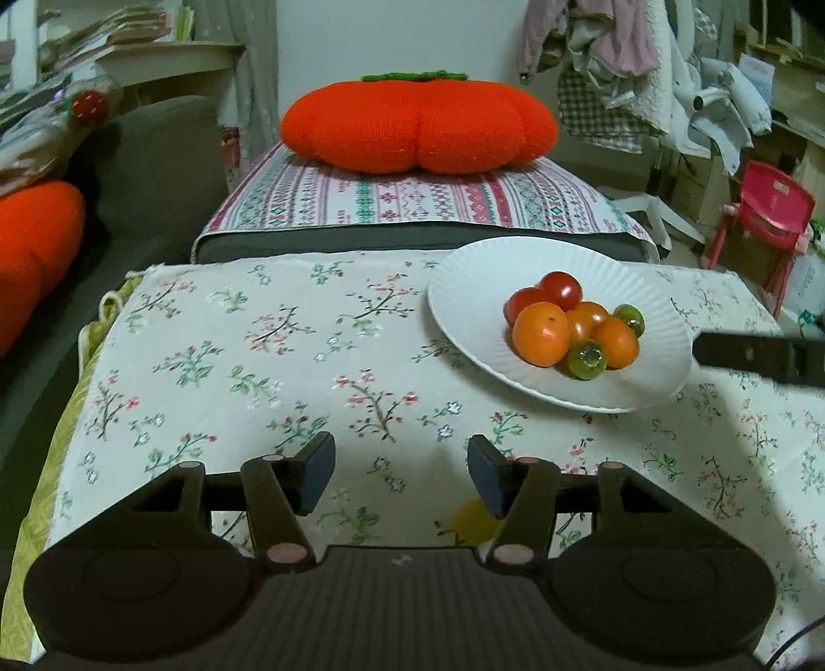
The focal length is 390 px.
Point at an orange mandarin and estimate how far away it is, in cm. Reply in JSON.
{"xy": [542, 334], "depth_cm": 23.8}
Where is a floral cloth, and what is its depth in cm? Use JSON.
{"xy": [246, 361], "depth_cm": 27.3}
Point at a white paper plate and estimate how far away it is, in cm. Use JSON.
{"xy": [464, 289], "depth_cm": 30.0}
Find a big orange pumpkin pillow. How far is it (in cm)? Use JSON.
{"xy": [418, 126], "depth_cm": 35.1}
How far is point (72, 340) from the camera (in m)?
0.246
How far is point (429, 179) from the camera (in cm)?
41.4
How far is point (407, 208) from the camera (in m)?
0.384
